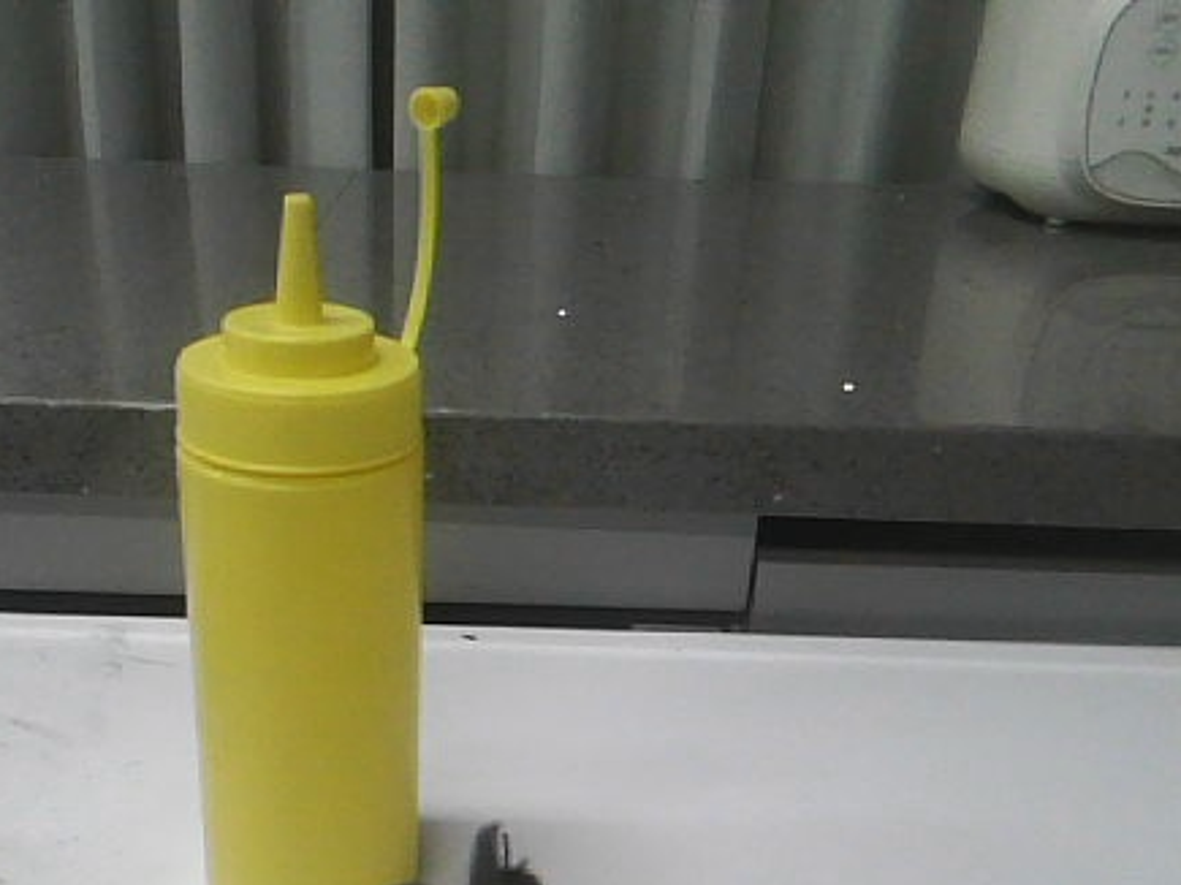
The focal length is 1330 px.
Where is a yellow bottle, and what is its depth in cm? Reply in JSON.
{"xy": [300, 405], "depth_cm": 30.8}
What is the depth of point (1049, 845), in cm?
43.0
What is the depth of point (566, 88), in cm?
103.8
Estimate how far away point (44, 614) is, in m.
0.562
